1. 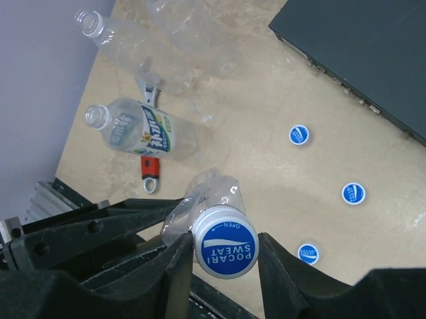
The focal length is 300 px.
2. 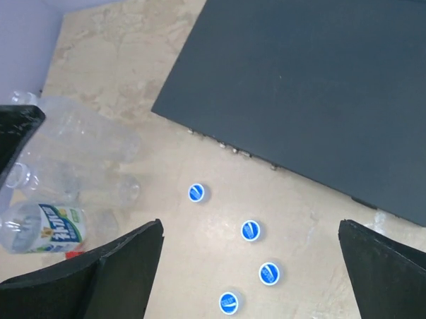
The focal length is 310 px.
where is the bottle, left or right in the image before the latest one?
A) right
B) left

B

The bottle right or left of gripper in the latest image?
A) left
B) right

A

